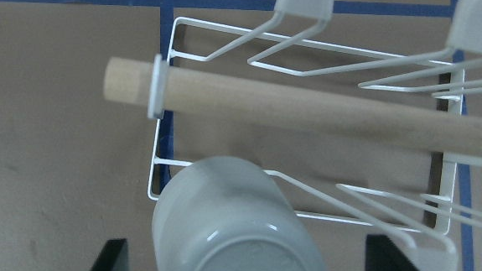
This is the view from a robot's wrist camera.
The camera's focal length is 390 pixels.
In this wrist-cam shot, is the wooden rod at (298,105) right of the fingers? (yes/no)
yes

